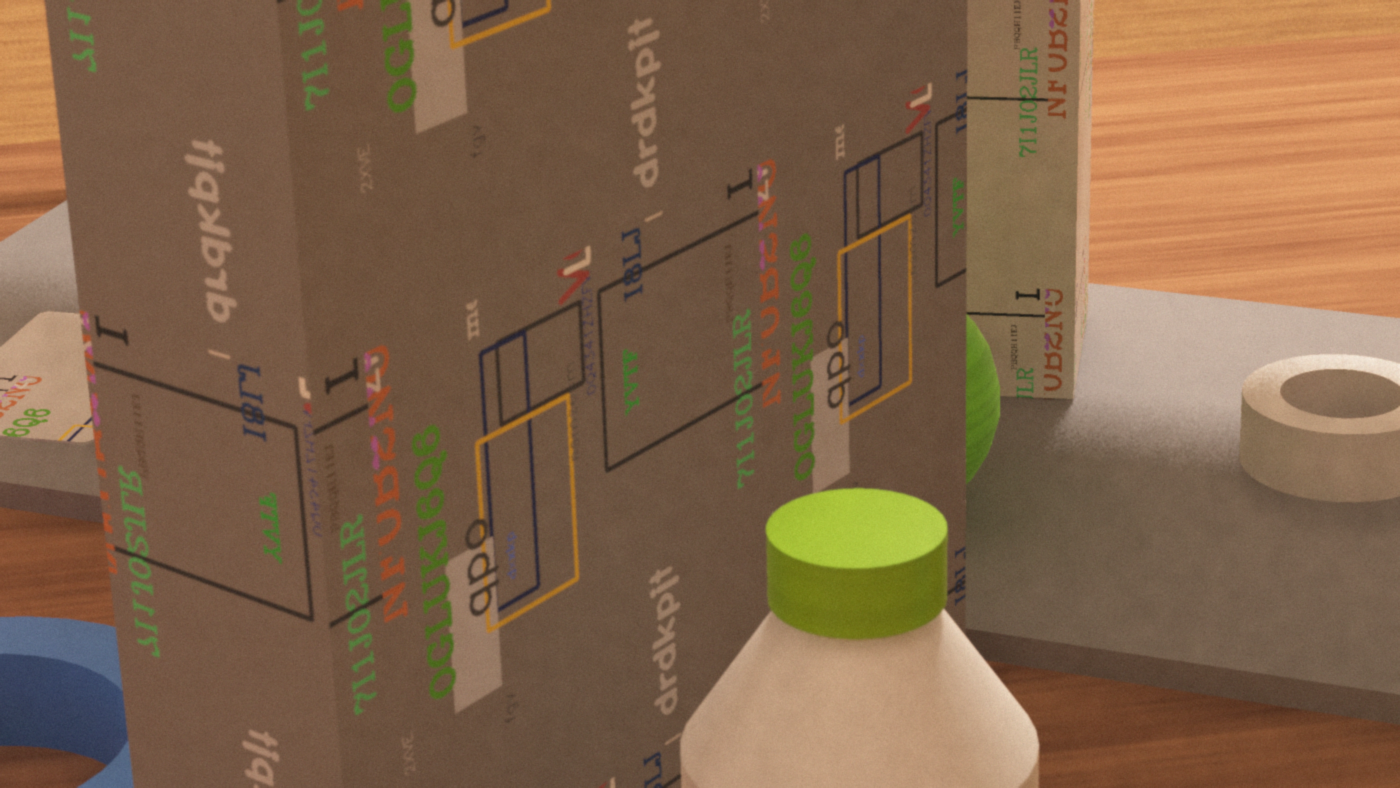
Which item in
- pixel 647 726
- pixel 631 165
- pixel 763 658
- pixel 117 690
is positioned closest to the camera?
pixel 763 658

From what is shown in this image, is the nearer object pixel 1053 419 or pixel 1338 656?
pixel 1338 656

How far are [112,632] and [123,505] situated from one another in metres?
0.171

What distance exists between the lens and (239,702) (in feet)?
1.933

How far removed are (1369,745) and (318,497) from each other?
0.947 ft

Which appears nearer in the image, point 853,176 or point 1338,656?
point 853,176

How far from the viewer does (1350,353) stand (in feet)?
3.029

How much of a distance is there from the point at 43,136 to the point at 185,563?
344.9 centimetres

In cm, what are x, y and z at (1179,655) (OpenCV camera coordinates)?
(11.1, 6.1, 76.4)

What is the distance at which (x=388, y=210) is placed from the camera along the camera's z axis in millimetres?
554

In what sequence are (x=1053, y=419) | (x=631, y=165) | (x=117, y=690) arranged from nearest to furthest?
(x=631, y=165)
(x=117, y=690)
(x=1053, y=419)

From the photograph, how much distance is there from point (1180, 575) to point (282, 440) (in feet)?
1.018

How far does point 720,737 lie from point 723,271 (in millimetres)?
119

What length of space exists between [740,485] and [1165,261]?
15.12 inches

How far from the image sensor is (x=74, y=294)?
3.258 feet

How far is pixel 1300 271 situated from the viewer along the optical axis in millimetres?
1002

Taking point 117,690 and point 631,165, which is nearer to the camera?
point 631,165

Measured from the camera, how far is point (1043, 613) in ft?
2.576

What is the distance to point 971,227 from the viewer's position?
0.883 metres

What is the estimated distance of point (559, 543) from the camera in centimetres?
61.4

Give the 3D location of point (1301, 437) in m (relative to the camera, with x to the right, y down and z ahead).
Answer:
(0.152, 0.011, 0.833)

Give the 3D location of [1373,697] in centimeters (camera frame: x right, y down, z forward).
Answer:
(15.3, 6.9, 74.7)

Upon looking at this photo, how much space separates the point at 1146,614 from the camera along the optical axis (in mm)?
783
